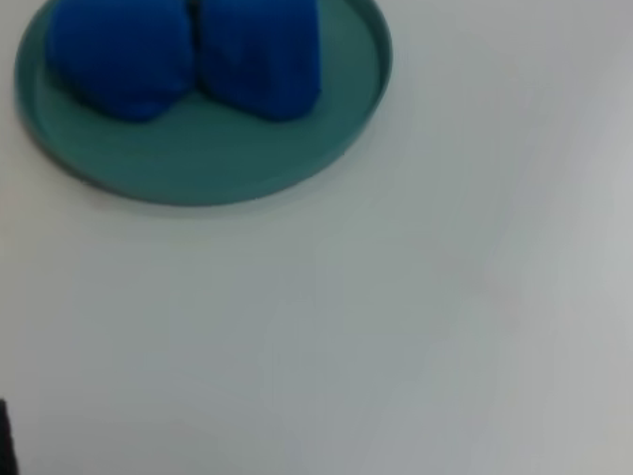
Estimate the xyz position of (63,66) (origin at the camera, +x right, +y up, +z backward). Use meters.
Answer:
(-0.137, 0.093, -0.459)

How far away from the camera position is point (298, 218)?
17.65 inches

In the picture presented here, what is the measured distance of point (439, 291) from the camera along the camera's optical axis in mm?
419

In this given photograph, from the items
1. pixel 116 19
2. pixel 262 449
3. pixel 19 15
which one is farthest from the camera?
pixel 19 15

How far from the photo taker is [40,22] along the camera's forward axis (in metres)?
0.506

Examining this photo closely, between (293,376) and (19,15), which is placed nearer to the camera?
(293,376)

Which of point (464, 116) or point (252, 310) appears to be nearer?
point (252, 310)

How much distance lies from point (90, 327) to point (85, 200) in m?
0.081

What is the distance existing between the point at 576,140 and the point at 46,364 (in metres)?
0.313

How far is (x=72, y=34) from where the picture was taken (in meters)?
0.447

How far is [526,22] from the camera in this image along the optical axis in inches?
21.48

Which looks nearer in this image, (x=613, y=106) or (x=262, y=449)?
(x=262, y=449)

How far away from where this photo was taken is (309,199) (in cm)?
45.6

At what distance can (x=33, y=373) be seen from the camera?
0.392 m

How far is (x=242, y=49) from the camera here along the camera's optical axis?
0.448m

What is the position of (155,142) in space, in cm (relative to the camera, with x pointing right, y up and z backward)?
(-9.0, 5.4, -47.3)

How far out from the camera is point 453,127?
489 millimetres

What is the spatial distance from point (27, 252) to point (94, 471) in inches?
5.05

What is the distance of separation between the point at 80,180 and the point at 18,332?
0.319 ft

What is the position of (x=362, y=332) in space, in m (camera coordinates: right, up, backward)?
(0.023, -0.047, -0.405)

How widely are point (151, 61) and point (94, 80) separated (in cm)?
3.4

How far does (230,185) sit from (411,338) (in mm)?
132

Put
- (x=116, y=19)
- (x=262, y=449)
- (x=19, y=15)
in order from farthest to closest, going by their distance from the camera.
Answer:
(x=19, y=15), (x=116, y=19), (x=262, y=449)
